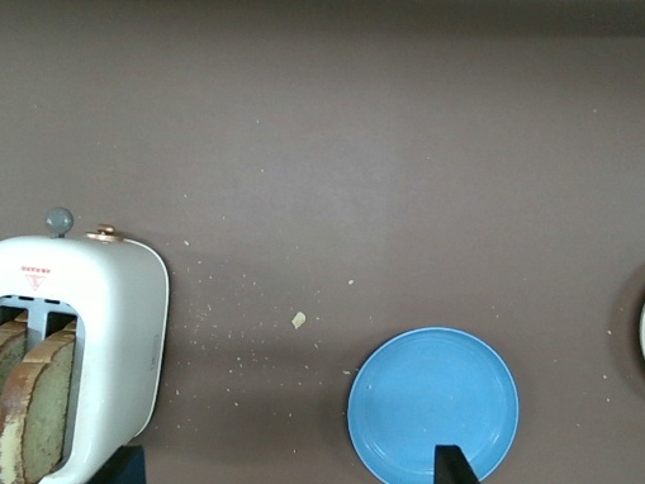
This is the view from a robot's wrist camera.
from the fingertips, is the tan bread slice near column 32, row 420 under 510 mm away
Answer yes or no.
Yes
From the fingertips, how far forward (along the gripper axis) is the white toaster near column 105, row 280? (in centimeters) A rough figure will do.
About 25 cm
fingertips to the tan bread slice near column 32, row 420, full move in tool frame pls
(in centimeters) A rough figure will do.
20 cm left, 6 cm down, 18 cm forward
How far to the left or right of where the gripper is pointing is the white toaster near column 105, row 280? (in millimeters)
174 mm left
